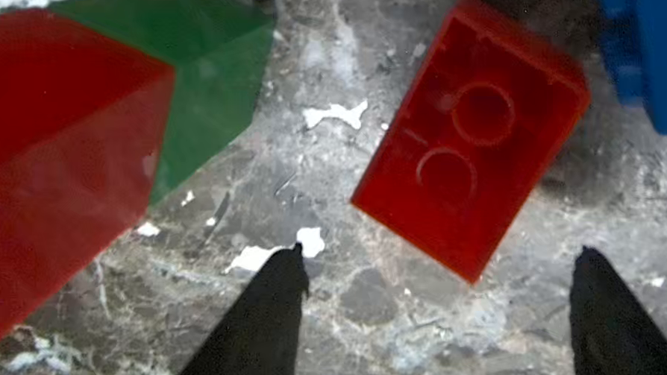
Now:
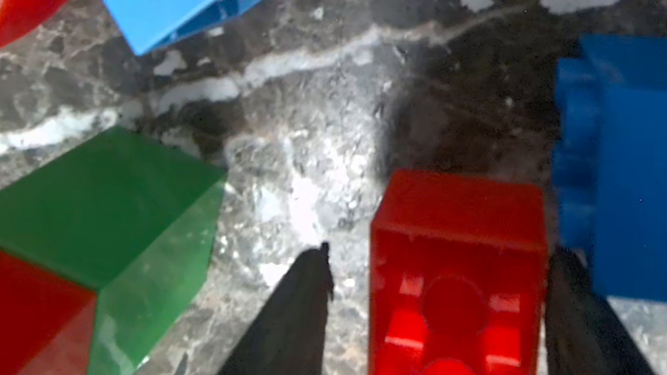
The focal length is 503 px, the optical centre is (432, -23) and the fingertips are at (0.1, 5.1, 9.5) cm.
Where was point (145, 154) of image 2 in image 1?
out of view
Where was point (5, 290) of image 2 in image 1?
[97, 54]
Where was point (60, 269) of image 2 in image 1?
[140, 47]
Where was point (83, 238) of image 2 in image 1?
[160, 30]
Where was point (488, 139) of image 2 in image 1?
out of view
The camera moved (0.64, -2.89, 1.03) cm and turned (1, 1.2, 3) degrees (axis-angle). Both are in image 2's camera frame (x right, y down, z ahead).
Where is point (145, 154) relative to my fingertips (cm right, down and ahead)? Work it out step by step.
Match in image 1: out of view, so can't triangulate
Depth by eye ≈ 11.7 cm
Right of the camera ≈ -6.7 cm
Down from the camera ≈ 3.9 cm
Offset = (right, down, depth) - fingertips = (-6.7, 3.9, 11.7) - (0.1, 5.1, 9.5) = (-6.8, -1.2, 2.2) cm
Between the fingers? no
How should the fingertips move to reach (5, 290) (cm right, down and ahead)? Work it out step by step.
Match in image 1: (97, 54)
Lens distortion: small
Corrected for the turn = (97, 54) rotated by (-1, -1.2, -3) degrees = (85, 82)
Parallax in y = 82 - 290 = -208 px
Pixels from centre = 82 - (-23) = 105 px
Depth = (focal length * move down - pixels from centre * move ahead) / parallax = (503 * (-2.89) - 105 * 1.03) / (-208) = (-1453.67 - 108.15) / (-208) = -1561.82 / (-208) = 7.5 cm
Right of the camera ≈ -6.4 cm
Down from the camera ≈ 4.4 cm
Offset = (right, down, depth) - fingertips = (-6.4, 4.4, 7.5) - (0.1, 5.1, 9.5) = (-6.5, -0.7, -2.0) cm
Between the fingers? no
